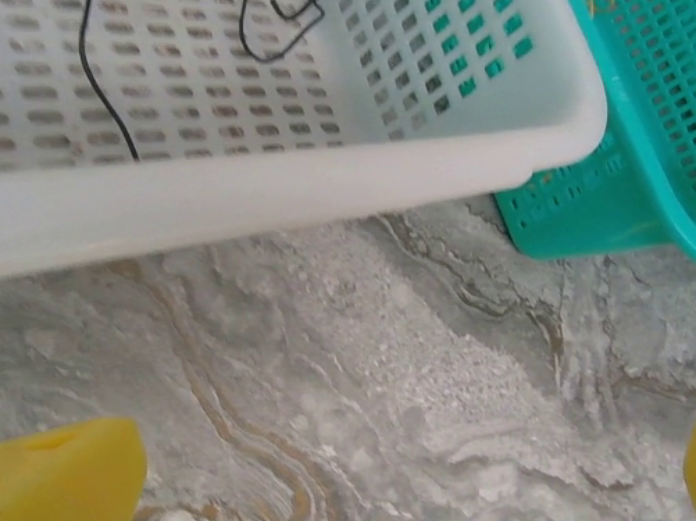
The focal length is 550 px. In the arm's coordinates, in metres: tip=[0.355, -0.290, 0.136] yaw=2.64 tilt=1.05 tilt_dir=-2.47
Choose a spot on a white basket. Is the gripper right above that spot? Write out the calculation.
White basket: pixel (431, 118)
Where the gripper would land: (218, 485)
Gap right in the image ≈ 0.056 m
Gap up in the image ≈ 0.146 m
Image right, in the arm's axes = (cos(yaw), sin(yaw)) = (cos(2.64), sin(2.64)) = (-0.877, 0.481)
Image up, in the arm's axes = (-sin(yaw), cos(yaw)) = (-0.481, -0.877)
Move = gap right × image right + gap up × image up = 0.056 × (-0.877, 0.481) + 0.146 × (-0.481, -0.877) = (-0.119, -0.101) m
New position = tip + move = (0.355, -0.290) + (-0.119, -0.101) = (0.236, -0.391) m
Length of the move = √((-0.119)² + (-0.101)²) = 0.156 m
Lined up (within 0.02 m)? 0.156 ≥ 0.02, so no
